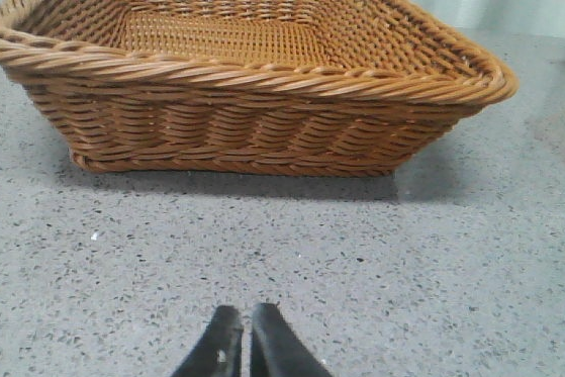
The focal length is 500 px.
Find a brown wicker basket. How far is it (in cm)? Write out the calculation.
Pixel: (245, 112)
Edge pixels: (24, 88), (516, 88)
Size in pixels = 516 − 24 = 492 px
Physical size ≈ 21.2 cm
Depth = focal length × physical size / size in pixels = 500 × 21.2 / 492 = 21.5 cm
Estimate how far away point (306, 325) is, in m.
0.181
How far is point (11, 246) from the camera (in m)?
0.198
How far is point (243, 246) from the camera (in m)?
0.213
